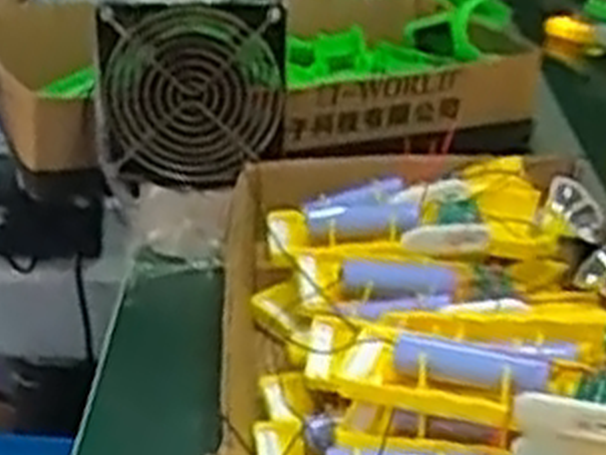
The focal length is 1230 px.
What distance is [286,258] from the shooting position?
2.403 feet

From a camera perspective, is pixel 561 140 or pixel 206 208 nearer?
pixel 206 208

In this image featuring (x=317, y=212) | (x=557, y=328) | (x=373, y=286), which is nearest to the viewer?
(x=557, y=328)

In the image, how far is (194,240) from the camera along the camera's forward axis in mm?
808

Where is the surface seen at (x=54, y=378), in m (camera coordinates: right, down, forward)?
(-0.255, 0.155, 1.243)

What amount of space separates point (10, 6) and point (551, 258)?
542 millimetres

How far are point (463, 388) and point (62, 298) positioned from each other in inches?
26.73

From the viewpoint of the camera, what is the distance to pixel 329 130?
3.097 ft

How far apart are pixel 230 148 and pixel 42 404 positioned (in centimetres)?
57.6

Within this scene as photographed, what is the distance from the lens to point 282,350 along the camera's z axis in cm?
69.0

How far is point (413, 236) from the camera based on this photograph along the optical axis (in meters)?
0.718

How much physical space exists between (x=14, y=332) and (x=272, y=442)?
600mm

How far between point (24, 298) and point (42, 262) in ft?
0.136

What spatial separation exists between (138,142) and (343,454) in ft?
1.142

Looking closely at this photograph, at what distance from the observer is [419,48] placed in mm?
1085

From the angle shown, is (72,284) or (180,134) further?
(72,284)

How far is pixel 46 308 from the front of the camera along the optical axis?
3.744 feet

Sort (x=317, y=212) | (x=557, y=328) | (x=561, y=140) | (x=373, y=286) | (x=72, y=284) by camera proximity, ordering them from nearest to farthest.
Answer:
(x=557, y=328)
(x=373, y=286)
(x=317, y=212)
(x=561, y=140)
(x=72, y=284)

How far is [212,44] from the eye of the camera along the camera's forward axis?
0.790 meters

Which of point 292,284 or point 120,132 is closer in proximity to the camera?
point 292,284

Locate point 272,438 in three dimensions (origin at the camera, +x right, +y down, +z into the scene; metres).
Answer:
(-0.016, 0.107, 0.621)

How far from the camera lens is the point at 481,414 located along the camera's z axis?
1.710 ft

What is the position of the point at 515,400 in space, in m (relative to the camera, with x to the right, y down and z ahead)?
(0.087, 0.071, 0.512)
